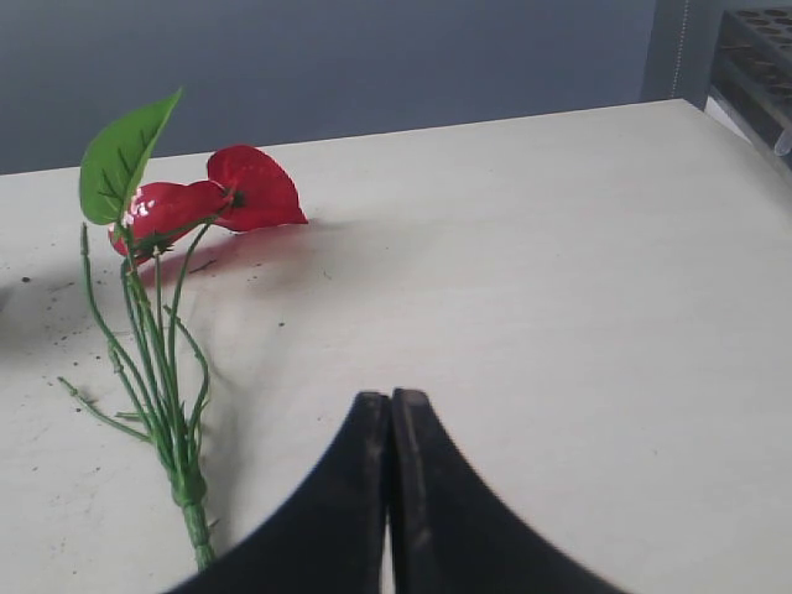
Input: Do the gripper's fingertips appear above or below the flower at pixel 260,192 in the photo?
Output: below
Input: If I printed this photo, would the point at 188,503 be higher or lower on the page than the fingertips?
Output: lower
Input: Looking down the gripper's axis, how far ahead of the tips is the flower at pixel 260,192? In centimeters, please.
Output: 37.9 cm
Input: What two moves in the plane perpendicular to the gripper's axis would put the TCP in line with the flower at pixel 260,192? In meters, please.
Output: left by 0.101 m, then down by 0.039 m
